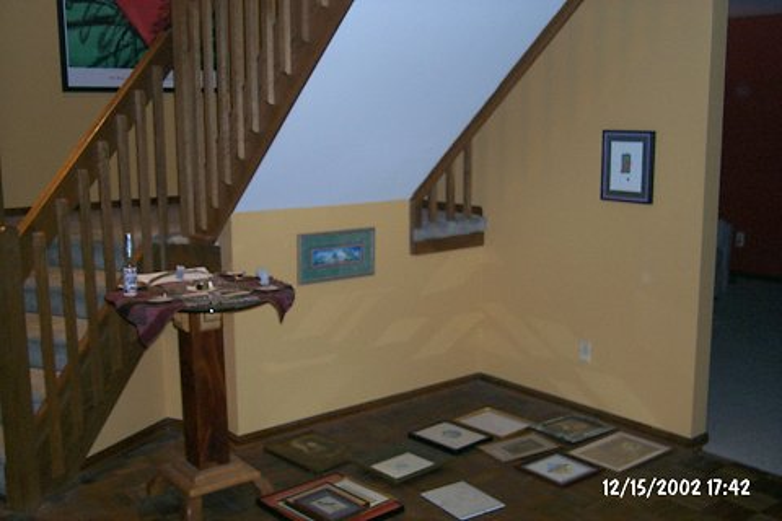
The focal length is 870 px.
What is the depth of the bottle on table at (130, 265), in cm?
313.5
